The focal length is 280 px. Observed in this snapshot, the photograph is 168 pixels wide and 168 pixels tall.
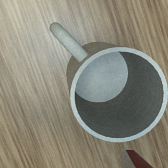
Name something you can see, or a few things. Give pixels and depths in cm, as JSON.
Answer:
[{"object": "mug", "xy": [112, 88], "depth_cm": 30.4}]

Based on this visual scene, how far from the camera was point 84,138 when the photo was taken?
12.45 inches

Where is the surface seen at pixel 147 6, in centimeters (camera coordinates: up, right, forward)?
(8.1, 6.6, 29.5)

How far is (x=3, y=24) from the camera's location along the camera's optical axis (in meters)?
0.285

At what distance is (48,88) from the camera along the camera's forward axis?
0.992 ft

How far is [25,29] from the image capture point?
288mm

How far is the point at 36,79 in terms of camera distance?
0.299 meters

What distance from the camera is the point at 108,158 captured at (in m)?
0.323

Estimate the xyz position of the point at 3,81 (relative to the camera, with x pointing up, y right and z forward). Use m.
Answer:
(0.003, -0.088, 0.296)

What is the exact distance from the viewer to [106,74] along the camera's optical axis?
0.301 meters

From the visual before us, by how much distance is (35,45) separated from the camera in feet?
0.958
